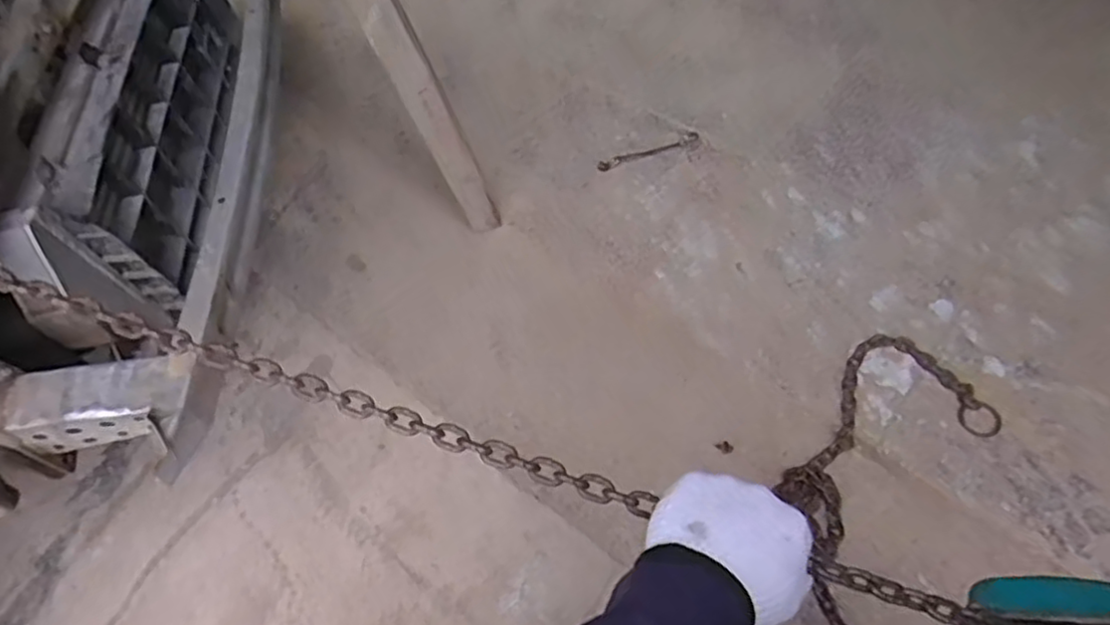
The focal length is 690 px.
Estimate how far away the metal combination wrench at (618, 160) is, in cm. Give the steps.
Edges: (596, 165), (700, 137)
True span parallel to the image plane ≈ 19.7 cm
Apparent span = √((700 - 596)² + (165 - 137)²) = 108 px
Depth = focal length · true span / apparent span = 690 · 19.7 / 108 = 125.9 cm
